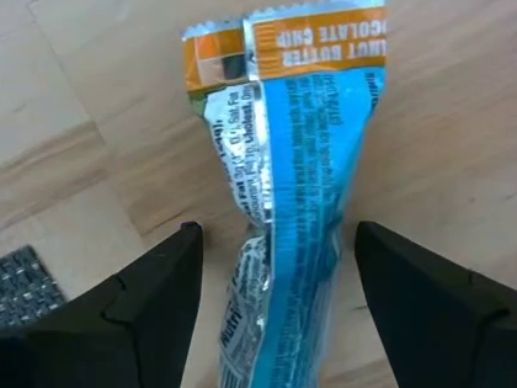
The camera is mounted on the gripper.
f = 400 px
Distance between end-effector fingertips and the blue bar at pixel 291,214, in cm? No need to be exact. Format: JSON Answer: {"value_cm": 3}
